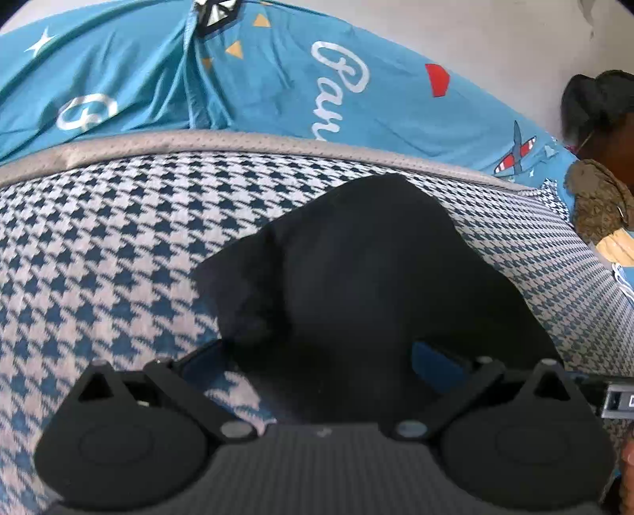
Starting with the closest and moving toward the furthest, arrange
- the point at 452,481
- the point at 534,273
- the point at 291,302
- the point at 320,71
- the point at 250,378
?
the point at 452,481 → the point at 250,378 → the point at 291,302 → the point at 320,71 → the point at 534,273

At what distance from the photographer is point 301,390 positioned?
13.0 centimetres

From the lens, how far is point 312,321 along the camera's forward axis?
15.2cm

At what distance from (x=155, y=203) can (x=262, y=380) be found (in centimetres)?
15.5

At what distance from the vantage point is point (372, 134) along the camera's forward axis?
1.166ft

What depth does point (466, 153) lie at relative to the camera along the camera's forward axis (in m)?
0.449

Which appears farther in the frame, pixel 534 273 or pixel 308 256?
pixel 534 273

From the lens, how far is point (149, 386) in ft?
0.252

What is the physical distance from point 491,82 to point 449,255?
0.585 metres

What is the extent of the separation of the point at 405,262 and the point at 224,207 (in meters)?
0.138

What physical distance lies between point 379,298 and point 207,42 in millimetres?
291

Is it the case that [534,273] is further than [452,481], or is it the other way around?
[534,273]

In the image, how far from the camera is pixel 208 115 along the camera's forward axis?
0.258 metres

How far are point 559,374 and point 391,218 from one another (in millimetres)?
132

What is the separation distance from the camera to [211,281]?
0.473ft

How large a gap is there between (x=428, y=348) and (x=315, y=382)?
0.054m

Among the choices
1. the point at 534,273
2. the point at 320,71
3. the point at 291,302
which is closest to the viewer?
the point at 291,302

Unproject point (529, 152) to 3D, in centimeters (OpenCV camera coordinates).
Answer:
(49.4, -29.2, 54.2)

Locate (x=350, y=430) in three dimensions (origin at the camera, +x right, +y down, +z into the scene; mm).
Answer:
(6, 36, 61)

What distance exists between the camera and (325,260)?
6.41 inches

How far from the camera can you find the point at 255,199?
22.9cm

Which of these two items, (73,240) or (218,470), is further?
(73,240)

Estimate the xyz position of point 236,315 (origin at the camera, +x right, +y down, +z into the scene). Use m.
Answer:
(-0.044, 0.021, 0.143)
